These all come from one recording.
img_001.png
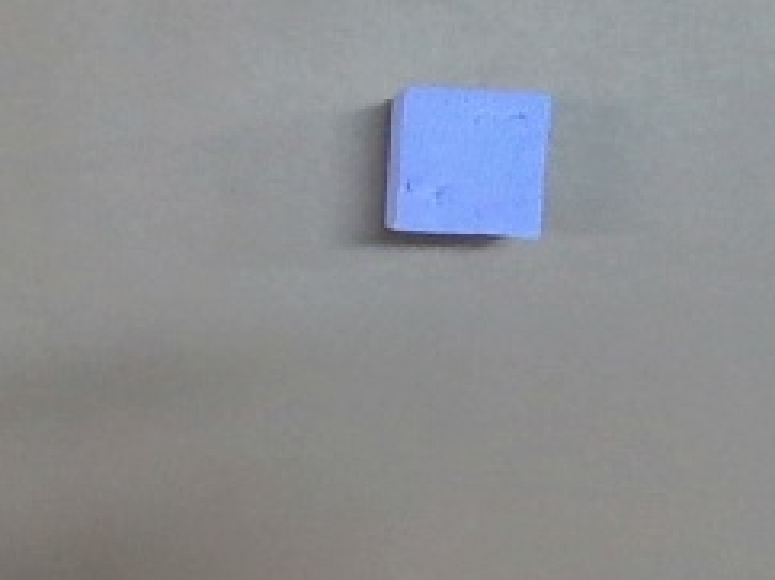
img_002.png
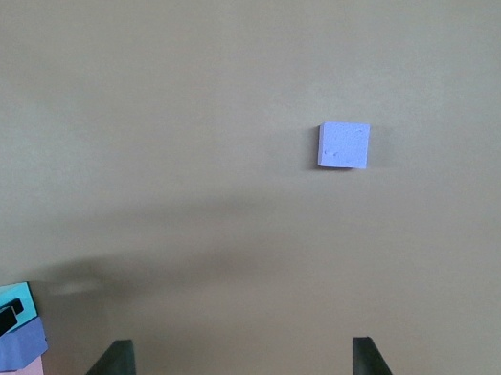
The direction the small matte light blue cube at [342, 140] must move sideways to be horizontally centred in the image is left.
